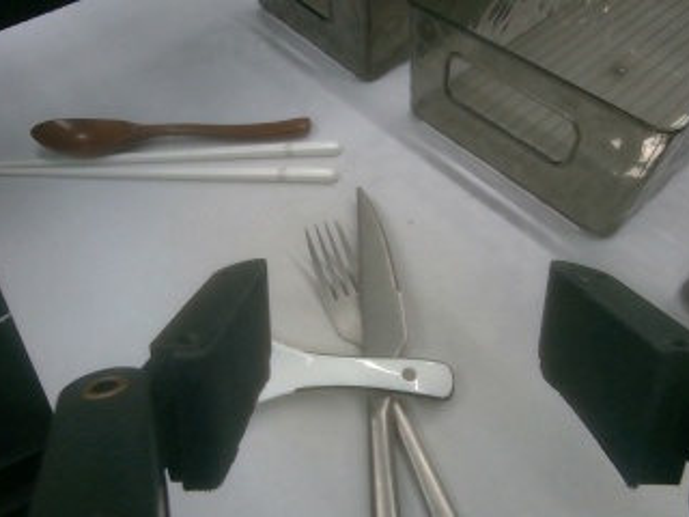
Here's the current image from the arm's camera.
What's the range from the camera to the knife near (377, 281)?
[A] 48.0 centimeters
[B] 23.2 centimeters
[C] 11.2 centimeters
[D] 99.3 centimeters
B
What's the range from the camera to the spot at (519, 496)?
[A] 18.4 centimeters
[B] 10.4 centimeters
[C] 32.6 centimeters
A
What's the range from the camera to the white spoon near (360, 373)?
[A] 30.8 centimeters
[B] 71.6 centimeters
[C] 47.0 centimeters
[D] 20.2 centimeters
D
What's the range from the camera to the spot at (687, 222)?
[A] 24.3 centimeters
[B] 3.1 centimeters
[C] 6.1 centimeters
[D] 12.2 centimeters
A
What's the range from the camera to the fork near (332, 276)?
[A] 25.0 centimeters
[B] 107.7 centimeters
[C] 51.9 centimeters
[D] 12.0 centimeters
A
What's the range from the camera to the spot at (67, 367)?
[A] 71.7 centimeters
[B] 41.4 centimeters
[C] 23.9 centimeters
C
